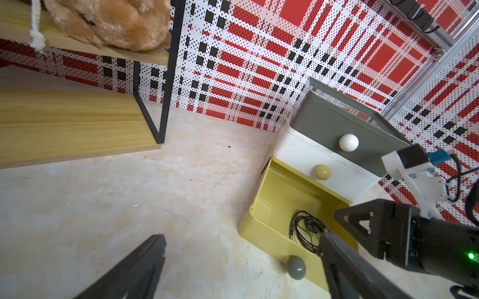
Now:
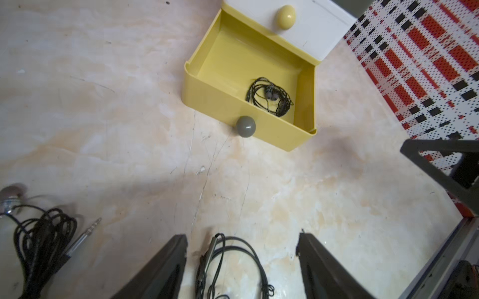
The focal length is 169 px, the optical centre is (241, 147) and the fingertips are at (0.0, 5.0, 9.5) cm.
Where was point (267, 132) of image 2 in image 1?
[314, 273]
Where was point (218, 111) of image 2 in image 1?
[269, 246]
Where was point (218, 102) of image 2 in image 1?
[270, 240]
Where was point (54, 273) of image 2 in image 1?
out of view
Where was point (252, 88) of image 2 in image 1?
[294, 219]
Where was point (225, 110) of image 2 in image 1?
[276, 246]
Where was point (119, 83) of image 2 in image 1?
[194, 214]
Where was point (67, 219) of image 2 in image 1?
out of view
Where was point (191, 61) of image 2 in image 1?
[254, 204]
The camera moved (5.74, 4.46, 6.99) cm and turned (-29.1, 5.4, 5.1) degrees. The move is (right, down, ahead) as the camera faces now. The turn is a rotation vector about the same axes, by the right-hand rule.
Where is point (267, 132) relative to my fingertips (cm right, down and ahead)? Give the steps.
Match in image 1: (314, 273)
Lens distortion: small, but non-square pixels can throw off triangulation
Depth ≈ 25.7 cm
Right of the camera ≈ 3.8 cm
Down from the camera ≈ -2.1 cm
Offset = (right, down, depth) − fingertips = (3.8, -2.1, 25.7) − (0.0, 5.0, 9.5) = (3.8, -7.1, 16.2) cm
Between the fingers? no
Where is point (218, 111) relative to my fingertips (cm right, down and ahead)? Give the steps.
Match in image 1: (269, 246)
Lens distortion: small, but non-square pixels can throw off triangulation
Depth ≈ 24.3 cm
Right of the camera ≈ -3.4 cm
Down from the camera ≈ -4.9 cm
Offset = (right, down, depth) − fingertips = (-3.4, -4.9, 24.3) − (0.0, 5.0, 9.5) = (-3.4, -9.9, 14.8) cm
Between the fingers? no
